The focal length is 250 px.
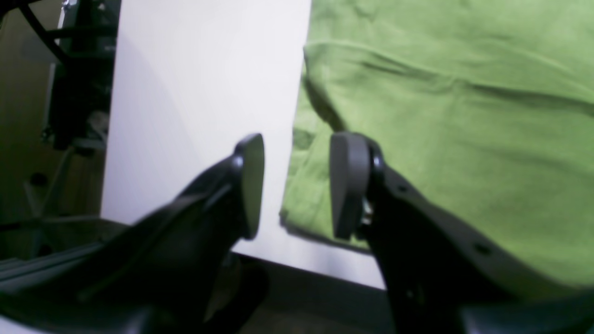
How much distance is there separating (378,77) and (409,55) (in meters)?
0.025

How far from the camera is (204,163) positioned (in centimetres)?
23.8

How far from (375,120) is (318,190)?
6.9 centimetres

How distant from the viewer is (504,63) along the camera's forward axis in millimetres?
163

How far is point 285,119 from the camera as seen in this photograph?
21.2 cm

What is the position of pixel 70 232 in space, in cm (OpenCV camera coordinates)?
(-128.4, 35.0, 138.0)

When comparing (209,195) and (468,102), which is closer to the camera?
(209,195)

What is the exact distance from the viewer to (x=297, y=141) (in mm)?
208

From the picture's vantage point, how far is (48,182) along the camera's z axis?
58.87 inches

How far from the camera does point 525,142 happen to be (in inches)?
6.21

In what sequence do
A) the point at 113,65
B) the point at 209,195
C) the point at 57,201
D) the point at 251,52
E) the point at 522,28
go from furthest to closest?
1. the point at 57,201
2. the point at 113,65
3. the point at 251,52
4. the point at 522,28
5. the point at 209,195

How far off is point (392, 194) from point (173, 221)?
2.56 inches

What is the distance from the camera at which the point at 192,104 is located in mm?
243

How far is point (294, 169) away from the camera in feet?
0.685

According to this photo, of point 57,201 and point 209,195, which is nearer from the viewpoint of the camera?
point 209,195

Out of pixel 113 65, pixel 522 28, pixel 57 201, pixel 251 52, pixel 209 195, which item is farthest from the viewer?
pixel 57 201

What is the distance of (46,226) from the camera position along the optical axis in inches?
53.35

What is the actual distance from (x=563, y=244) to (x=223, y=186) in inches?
7.92

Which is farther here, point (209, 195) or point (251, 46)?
point (251, 46)

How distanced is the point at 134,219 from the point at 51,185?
5.717 feet

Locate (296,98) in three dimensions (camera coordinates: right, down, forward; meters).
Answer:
(-0.005, -0.059, 0.209)

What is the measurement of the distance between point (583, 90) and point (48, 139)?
1.433 meters

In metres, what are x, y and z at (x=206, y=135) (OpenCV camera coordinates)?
(-0.090, -0.032, 0.237)
